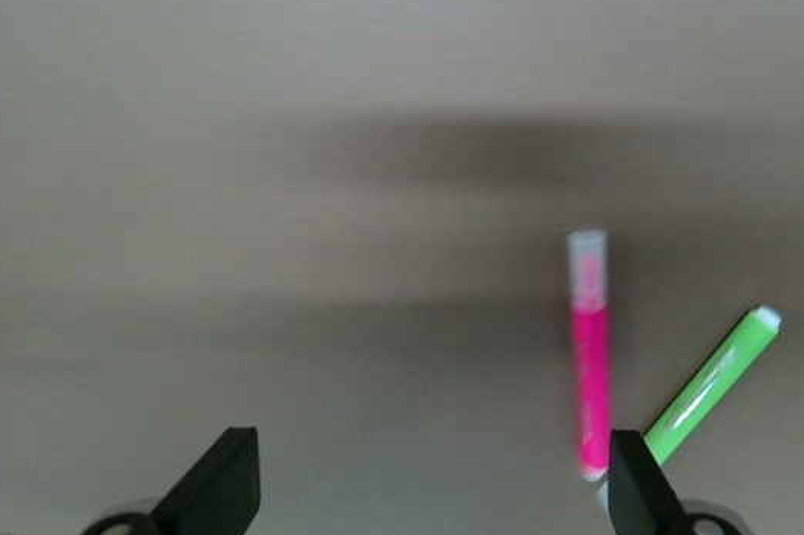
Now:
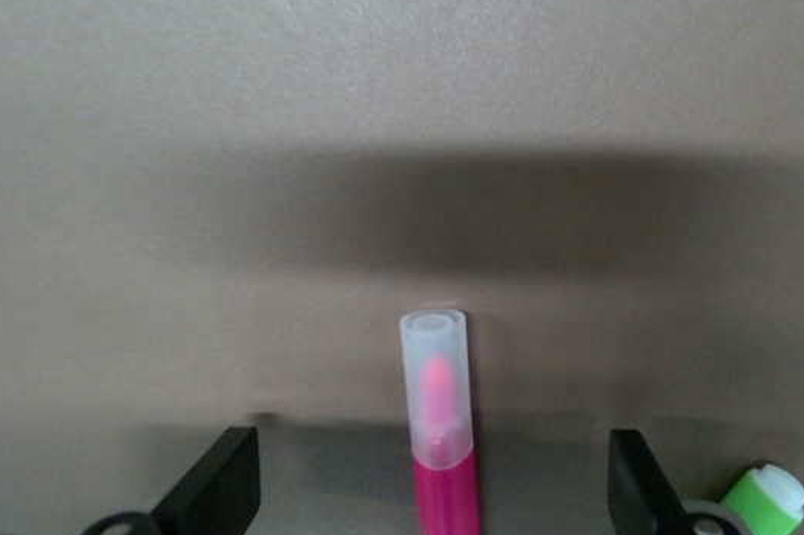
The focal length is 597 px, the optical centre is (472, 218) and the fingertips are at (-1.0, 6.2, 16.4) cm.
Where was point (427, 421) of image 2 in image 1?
[585, 287]
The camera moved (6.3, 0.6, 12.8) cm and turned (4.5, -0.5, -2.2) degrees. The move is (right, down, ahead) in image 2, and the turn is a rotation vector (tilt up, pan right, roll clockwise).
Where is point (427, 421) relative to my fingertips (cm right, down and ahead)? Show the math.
In image 1: (585, 287)
Lens distortion: small
Without the rotation = (585, 287) rotated by (-4.5, 0.5, 2.2) degrees = (588, 340)
Disparity in x = 588 - 427 = 161 px
Pixels from centre = 588 - 472 = 116 px
Depth = (focal length * move right - pixels from centre * move ahead) / disparity = (597 * 6.3 - 116 * 12.8) / 161 = (3761.1 - 1484.8) / 161 = 2276.3 / 161 = 14.1 cm
Right of the camera = (x - centre x) * depth / focal length = (427 - 472) * 14.1 / 597 = -1.1 cm
Down from the camera = (y - centre y) * depth / focal length = (421 - 218) * 14.1 / 597 = 4.8 cm
Offset = (right, down, depth) - fingertips = (-1.1, 4.8, 14.1) - (-1.0, 6.2, 16.4) = (-0.1, -1.4, -2.3) cm
Would closing now pinch that exact spot? maybe
